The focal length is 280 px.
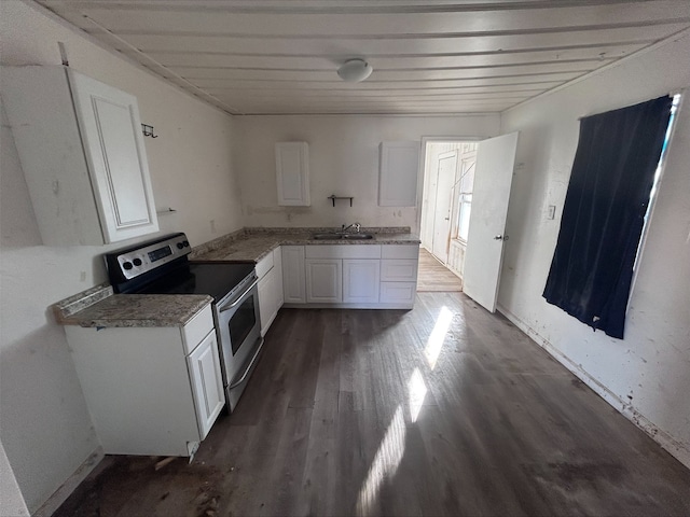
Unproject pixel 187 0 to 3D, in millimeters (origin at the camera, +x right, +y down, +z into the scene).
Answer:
(-709, -1160, 1270)

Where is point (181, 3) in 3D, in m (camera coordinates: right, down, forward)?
(-0.75, -1.16, 1.29)

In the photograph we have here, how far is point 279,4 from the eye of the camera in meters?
1.30

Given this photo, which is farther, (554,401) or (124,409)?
(554,401)

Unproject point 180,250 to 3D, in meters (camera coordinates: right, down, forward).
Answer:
(-1.29, -0.06, 2.21)

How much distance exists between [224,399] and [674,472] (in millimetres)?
2606

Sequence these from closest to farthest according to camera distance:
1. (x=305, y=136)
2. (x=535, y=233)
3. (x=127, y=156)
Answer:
(x=127, y=156) → (x=535, y=233) → (x=305, y=136)

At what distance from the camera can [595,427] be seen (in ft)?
5.96

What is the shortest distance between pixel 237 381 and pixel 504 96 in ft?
11.4

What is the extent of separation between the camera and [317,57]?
6.11 feet

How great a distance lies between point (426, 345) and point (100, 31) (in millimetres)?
3195

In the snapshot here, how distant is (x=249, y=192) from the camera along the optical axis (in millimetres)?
3703

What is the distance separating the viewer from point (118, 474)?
153 centimetres

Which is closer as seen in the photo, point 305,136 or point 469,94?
point 469,94

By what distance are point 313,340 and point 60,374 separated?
1793mm

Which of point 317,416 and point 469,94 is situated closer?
point 317,416

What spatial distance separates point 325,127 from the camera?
3541 millimetres

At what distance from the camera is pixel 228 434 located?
1.77 meters

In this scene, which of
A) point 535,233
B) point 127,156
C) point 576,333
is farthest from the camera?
point 535,233

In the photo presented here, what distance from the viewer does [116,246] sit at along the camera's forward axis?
5.73ft

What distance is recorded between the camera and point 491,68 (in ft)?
6.72

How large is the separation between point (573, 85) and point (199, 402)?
357 cm

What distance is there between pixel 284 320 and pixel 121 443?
177 cm
